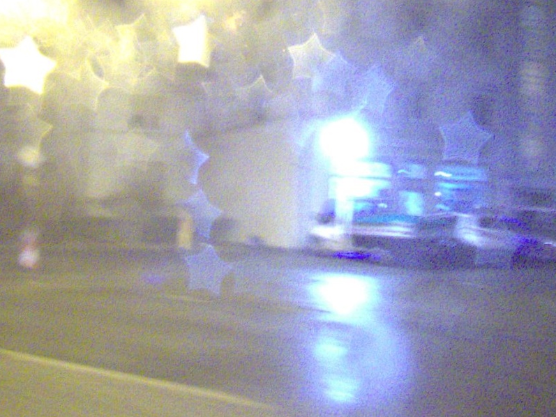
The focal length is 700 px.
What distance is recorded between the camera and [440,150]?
92.4ft

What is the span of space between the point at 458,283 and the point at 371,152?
1354 cm

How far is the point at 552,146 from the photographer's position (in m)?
31.5

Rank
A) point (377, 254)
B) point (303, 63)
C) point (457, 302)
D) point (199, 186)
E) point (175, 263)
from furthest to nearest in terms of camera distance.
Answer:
1. point (199, 186)
2. point (303, 63)
3. point (377, 254)
4. point (175, 263)
5. point (457, 302)

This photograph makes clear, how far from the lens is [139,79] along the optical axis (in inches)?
1239

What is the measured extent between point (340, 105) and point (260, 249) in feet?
20.7

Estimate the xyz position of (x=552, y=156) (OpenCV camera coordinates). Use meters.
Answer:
(12.21, -2.27, 31.48)

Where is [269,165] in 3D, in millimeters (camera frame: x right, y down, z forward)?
(-345, -1598, 26702)

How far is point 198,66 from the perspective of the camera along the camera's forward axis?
108 feet

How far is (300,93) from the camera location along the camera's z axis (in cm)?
2509

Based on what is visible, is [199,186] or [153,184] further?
[199,186]

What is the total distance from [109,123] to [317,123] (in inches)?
412

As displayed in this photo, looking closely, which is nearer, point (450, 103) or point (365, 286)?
point (365, 286)

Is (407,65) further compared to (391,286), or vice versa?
(407,65)

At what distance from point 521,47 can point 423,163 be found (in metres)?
7.31

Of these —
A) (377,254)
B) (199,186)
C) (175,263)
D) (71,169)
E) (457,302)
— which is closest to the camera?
(457,302)

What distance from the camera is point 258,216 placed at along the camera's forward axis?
2745cm

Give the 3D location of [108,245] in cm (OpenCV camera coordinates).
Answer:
(-579, 124, 2353)

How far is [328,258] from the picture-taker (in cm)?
2132

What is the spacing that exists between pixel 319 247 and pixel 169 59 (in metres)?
14.1

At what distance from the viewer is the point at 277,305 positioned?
2609cm

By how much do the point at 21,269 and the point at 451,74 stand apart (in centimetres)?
1920

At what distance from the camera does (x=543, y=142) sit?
31578mm
